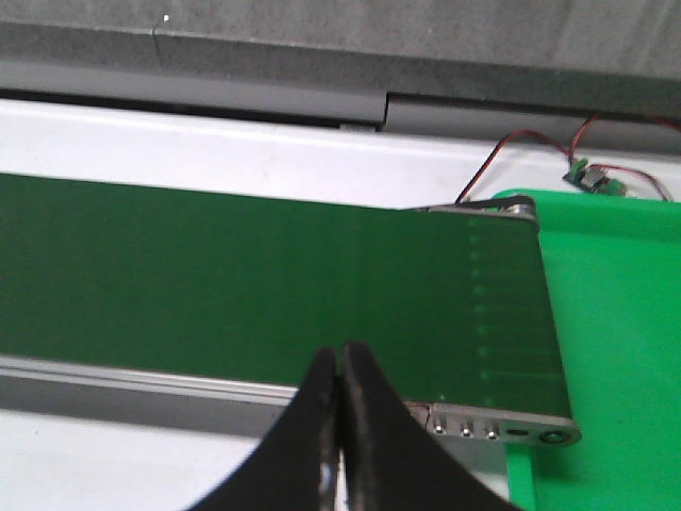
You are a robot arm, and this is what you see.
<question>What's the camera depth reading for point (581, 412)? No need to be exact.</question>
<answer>36 cm</answer>
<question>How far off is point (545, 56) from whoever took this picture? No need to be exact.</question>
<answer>49 cm</answer>
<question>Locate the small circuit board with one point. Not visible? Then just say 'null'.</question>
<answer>(590, 178)</answer>
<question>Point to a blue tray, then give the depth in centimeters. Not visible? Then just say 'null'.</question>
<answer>null</answer>
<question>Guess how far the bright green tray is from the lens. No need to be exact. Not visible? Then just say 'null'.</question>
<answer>39 cm</answer>
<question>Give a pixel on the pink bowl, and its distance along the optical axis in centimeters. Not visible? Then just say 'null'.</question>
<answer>null</answer>
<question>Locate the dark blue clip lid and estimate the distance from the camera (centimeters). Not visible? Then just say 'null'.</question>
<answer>null</answer>
